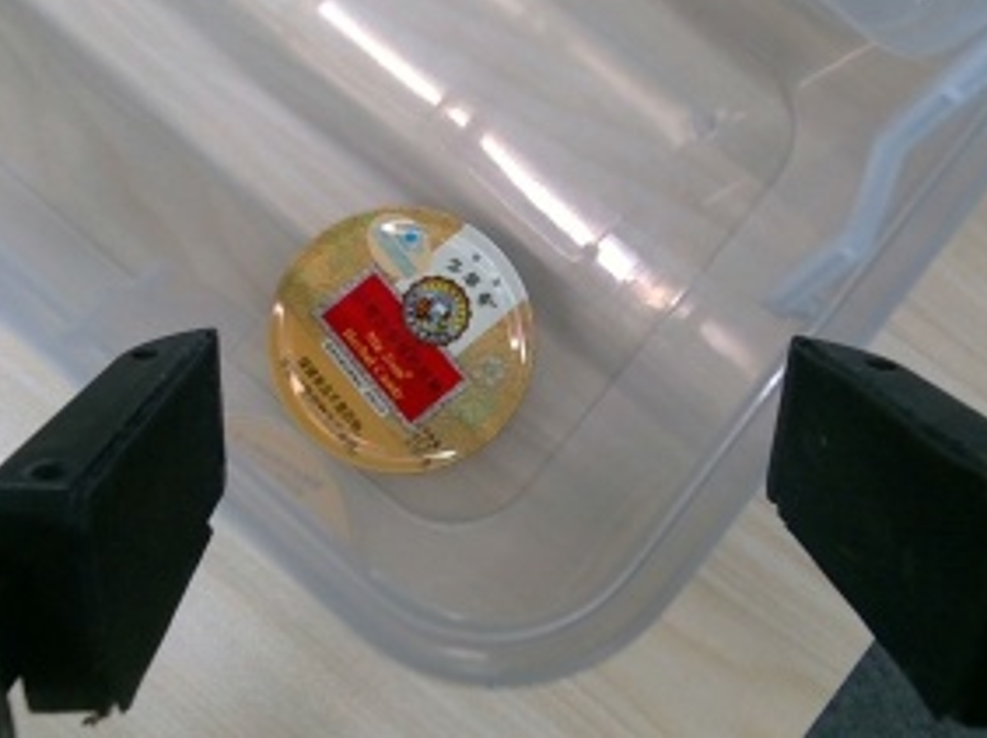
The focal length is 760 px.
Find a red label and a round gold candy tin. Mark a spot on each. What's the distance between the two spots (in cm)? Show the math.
Red label: at (414, 375), depth ~ 19.7 cm
Round gold candy tin: at (400, 323), depth ~ 19.8 cm
Difference across the image ~ 1.4 cm
Depth difference = 19.8 - 19.7 = 0.1 cm
Straight-line distance = sqrt(difference across the image**2 + depth difference**2) = sqrt(1.4**2 + 0.1**2) = 1.4 cm
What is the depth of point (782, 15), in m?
0.234
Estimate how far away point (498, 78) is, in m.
0.230
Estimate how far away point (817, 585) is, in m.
0.220
